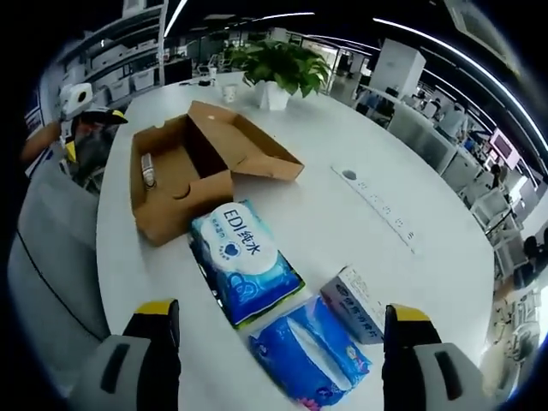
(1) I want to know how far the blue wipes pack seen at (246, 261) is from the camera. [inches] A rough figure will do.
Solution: 7 inches
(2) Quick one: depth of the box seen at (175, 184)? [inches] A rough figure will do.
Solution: 13 inches
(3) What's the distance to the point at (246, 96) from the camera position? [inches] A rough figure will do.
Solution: 28 inches
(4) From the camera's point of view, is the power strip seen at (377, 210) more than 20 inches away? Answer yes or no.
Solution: No
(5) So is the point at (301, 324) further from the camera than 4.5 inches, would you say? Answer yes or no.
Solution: Yes
